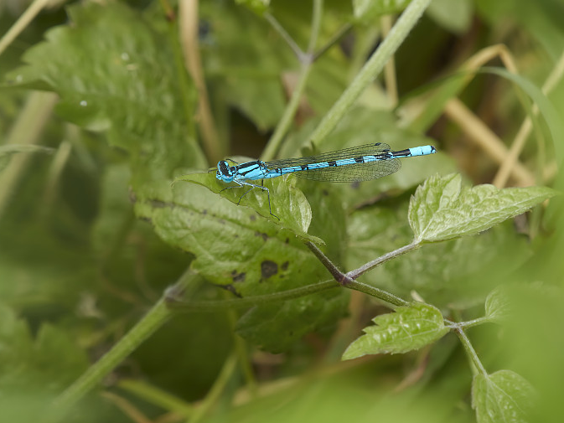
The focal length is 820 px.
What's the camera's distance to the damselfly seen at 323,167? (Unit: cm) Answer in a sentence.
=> Measured from the camera, the damselfly seen at 323,167 is 12.6 cm away.
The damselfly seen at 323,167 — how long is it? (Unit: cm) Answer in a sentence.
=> Taking its longest dimension, the damselfly seen at 323,167 measures about 3.5 cm.
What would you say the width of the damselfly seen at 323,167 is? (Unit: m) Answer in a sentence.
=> To grasp the damselfly seen at 323,167, the gripper must open about 0.004 m.
